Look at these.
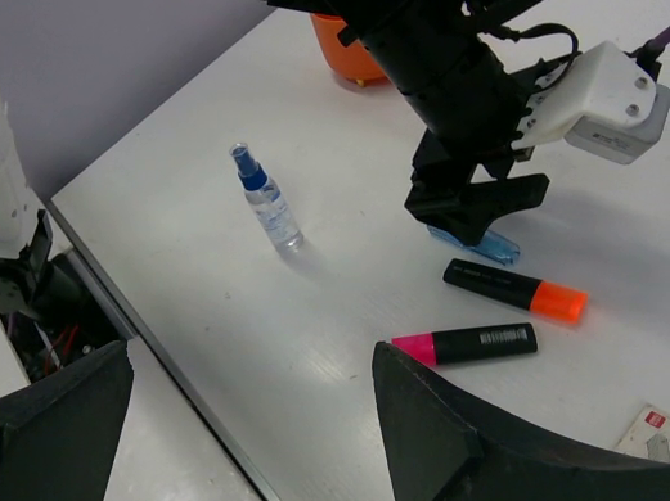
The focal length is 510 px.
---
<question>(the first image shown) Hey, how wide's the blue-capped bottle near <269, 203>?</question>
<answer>3.0 cm.</answer>
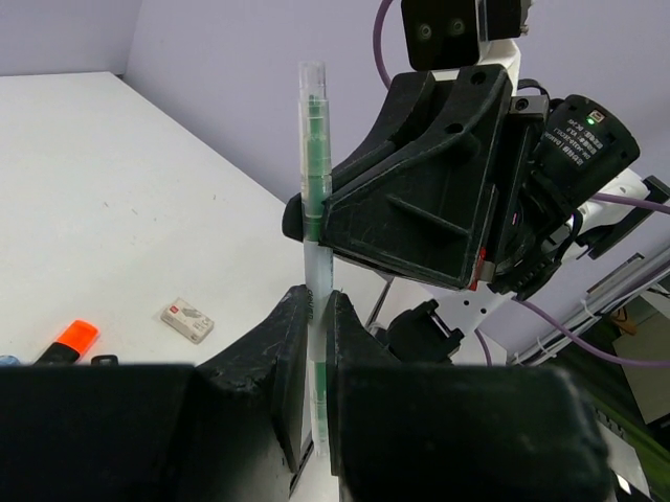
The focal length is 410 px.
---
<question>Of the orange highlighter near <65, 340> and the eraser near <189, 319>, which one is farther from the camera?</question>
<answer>The eraser.</answer>
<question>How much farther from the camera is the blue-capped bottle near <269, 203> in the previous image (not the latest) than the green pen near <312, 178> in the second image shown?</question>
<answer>33.2 cm.</answer>
